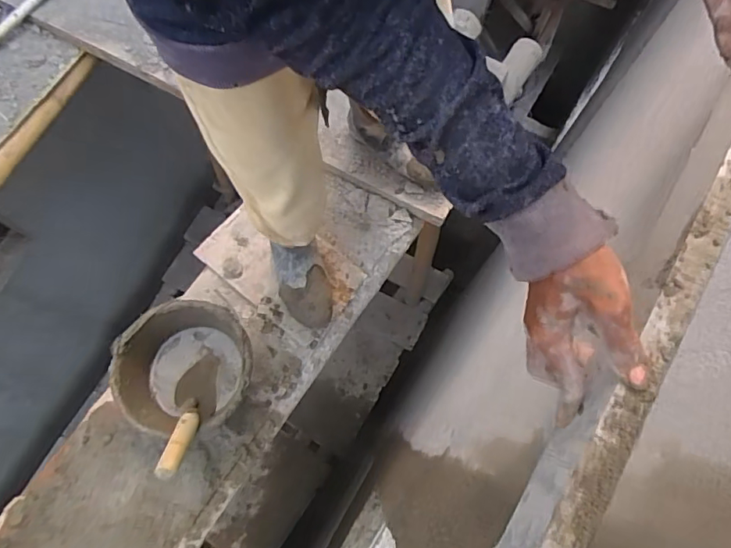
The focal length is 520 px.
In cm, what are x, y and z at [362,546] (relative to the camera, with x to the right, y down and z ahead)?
(-0.6, 98.2, 185.0)

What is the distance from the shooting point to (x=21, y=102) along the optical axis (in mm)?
1229

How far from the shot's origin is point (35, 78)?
1252 mm

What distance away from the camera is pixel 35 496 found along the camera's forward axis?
3.193 feet

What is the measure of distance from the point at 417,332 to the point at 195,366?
6.196 feet

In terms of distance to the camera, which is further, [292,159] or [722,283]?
[292,159]

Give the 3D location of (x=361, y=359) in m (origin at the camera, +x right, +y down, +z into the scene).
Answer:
(-0.013, 0.455, 2.743)

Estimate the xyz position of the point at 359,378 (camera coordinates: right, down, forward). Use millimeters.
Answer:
(-25, 556, 2727)

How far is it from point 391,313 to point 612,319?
245.5cm

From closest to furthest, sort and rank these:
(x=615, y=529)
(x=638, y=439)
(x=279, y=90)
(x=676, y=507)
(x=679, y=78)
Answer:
(x=676, y=507) → (x=615, y=529) → (x=638, y=439) → (x=279, y=90) → (x=679, y=78)

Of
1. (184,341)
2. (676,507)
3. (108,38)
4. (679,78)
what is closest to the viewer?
(676,507)

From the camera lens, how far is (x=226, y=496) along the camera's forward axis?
3.333ft

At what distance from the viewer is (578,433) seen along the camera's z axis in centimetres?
36.1

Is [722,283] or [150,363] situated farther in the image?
[150,363]

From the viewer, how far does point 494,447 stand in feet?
2.157

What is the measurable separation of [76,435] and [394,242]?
0.749m

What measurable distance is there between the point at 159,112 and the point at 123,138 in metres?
0.230

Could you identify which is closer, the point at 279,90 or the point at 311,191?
the point at 279,90

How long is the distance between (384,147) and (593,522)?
0.890m

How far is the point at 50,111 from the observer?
127.0 cm

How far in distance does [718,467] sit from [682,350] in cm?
10.6

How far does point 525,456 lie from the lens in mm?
533

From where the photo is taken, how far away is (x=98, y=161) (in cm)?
200.4
